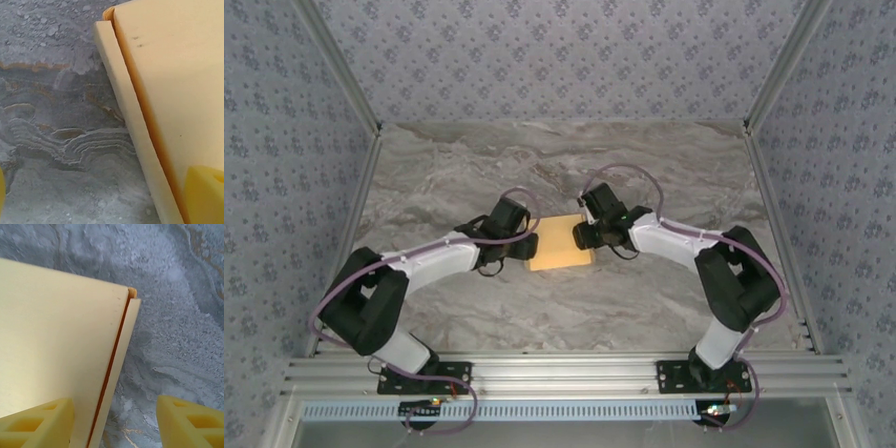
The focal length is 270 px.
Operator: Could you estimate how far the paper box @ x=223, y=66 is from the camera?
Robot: ~107 millimetres.
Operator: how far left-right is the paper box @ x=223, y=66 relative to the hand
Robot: 52 millimetres right.
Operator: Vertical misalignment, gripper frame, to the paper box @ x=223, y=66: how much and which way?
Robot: 31 millimetres up.
